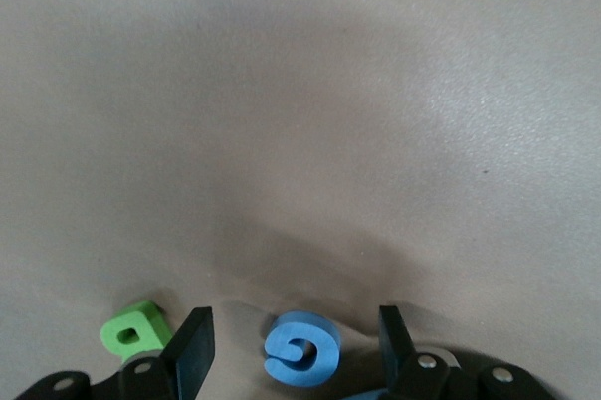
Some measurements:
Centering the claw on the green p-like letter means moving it 7 cm left and 0 cm down.
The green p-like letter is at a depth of 16 cm.
